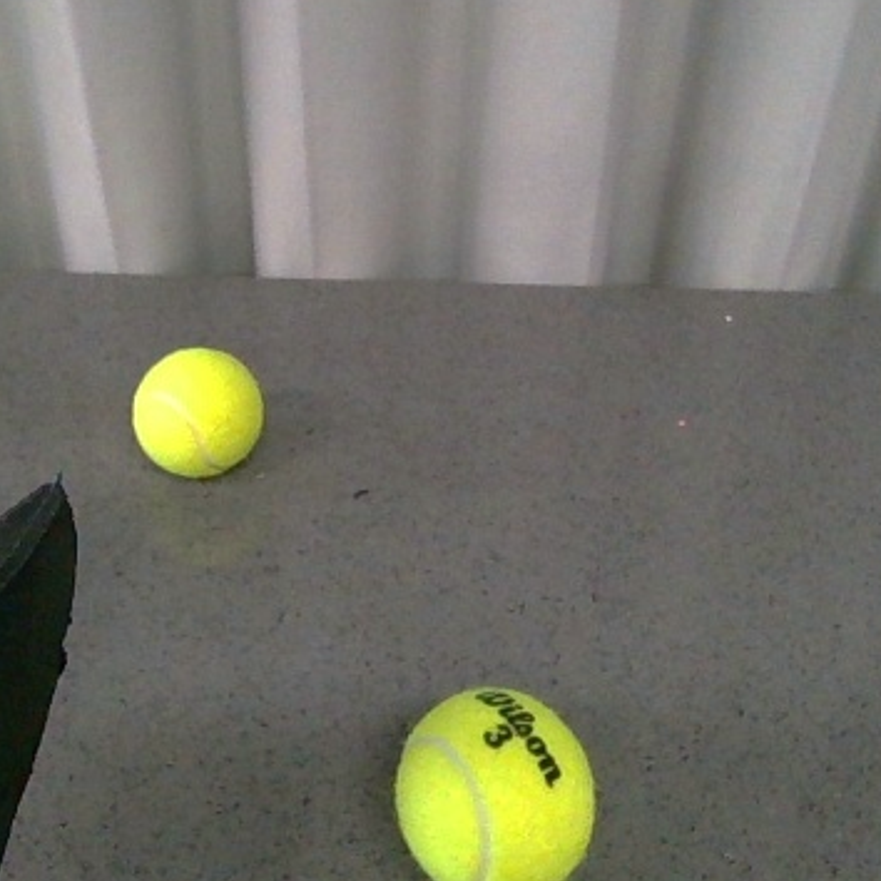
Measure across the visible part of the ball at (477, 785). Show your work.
True size ≈ 6.9 cm
Endpoints: (394, 785), (596, 785)
Size in the image = 596 − 394 = 202 px
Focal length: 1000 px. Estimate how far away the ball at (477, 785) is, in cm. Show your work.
Distance = focal length × true size / size in the image = 1000 × 6.9 / 202 = 34.2 cm
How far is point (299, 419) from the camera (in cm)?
57.1
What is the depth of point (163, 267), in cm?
72.8
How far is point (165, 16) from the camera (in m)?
0.65
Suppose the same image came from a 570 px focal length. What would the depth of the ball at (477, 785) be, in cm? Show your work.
Distance = focal length × true size / size in the image = 570 × 6.9 / 202 = 19.5 cm
